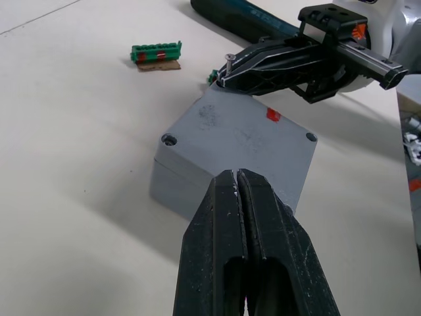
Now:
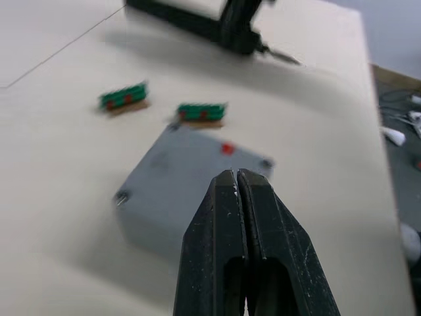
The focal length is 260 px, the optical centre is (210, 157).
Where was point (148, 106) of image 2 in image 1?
[180, 68]
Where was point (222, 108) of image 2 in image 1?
moved
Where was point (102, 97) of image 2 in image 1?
[136, 48]
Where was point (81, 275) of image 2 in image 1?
[104, 222]
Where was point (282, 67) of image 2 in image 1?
hidden
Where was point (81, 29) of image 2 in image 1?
out of view
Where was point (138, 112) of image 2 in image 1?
[169, 72]
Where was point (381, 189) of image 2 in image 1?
[400, 191]
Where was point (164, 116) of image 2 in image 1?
[196, 81]
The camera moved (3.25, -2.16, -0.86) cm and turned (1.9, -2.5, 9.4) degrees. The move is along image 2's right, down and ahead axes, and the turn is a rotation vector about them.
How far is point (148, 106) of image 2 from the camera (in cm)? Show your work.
Match in image 1: (180, 68)
Lens distortion: small
Corrected for the turn = (180, 68) rotated by (-1.9, 2.5, -9.4) degrees = (178, 83)
Shift in x = 178 − 148 = 30 px
Pixels from centre = 178 − 210 = -32 px
Depth = (focal length × move right − pixels from centre × move ahead) ÷ shift = (260 × 3.25 − (-32) × (-0.86)) ÷ 30 = (845 − 27.52) ÷ 30 = 817.48 ÷ 30 = 27.2 cm
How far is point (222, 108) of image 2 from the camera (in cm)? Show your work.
Match in image 1: it moved, so can't triangulate
Estimated depth ≈ 25.0 cm
